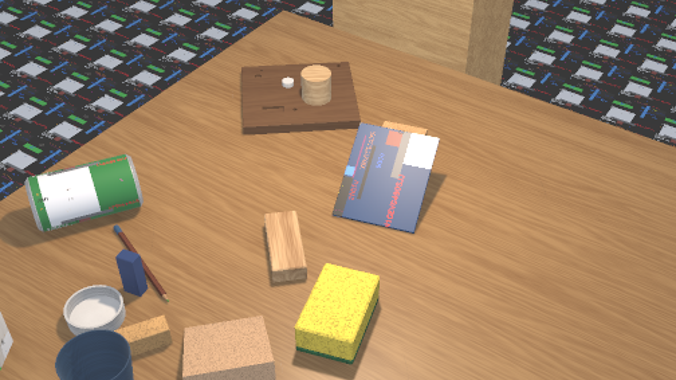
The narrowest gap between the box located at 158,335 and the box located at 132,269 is 0.05 m.
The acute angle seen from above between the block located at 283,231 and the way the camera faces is 9 deg.
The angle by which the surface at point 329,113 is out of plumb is 90 deg.
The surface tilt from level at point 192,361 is 31 deg.
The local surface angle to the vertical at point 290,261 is 88 deg.
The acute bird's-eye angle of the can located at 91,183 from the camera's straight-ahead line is 67 deg.
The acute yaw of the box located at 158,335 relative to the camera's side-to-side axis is 23 deg.
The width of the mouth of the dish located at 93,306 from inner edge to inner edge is 0.06 m.
